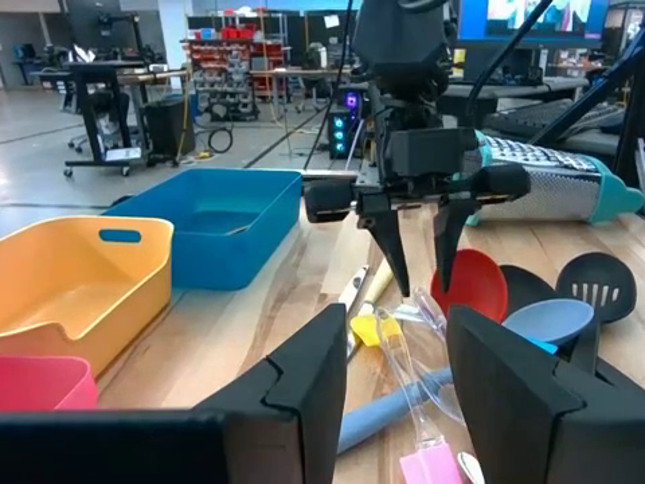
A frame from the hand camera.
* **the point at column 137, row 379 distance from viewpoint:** 32.3cm
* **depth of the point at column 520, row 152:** 56.0cm
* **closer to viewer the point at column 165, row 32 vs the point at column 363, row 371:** the point at column 363, row 371
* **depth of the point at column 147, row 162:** 321.1cm
